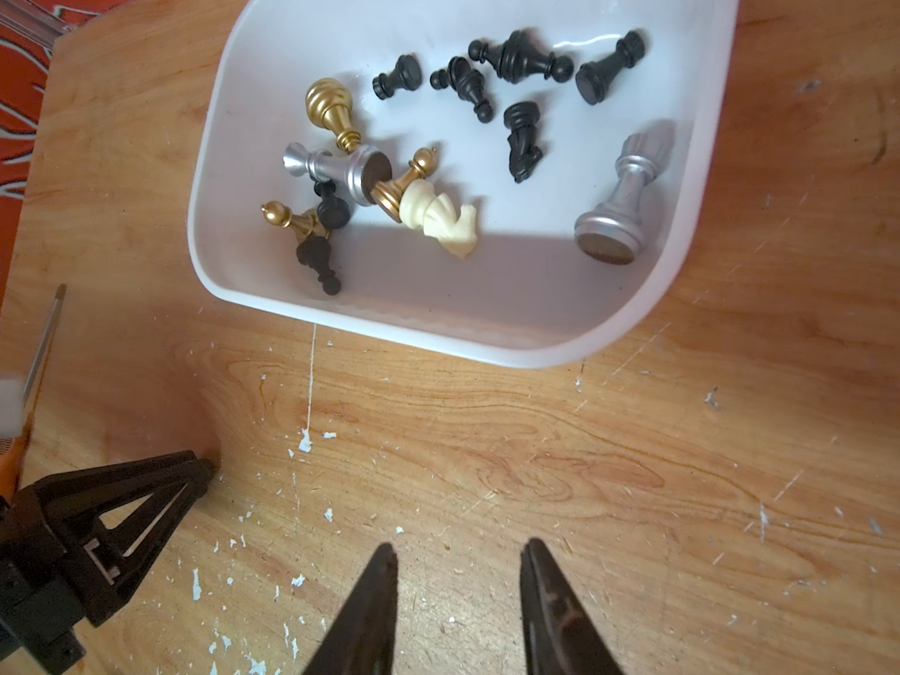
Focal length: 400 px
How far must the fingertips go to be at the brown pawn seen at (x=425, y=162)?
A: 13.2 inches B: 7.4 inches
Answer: B
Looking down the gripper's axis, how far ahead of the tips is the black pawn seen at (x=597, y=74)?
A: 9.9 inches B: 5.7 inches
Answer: B
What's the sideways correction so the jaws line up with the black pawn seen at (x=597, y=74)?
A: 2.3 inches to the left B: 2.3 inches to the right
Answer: B
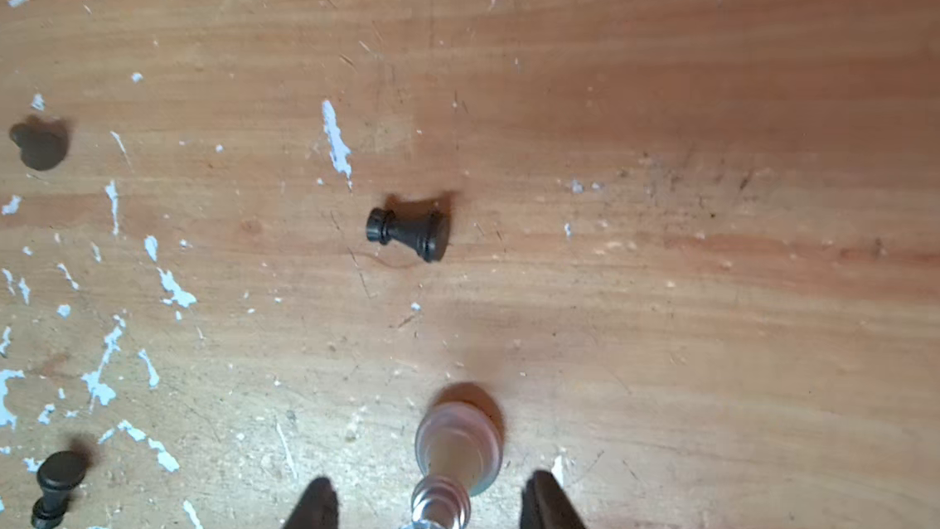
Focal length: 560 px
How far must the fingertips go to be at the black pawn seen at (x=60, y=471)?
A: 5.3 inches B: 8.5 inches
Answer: B
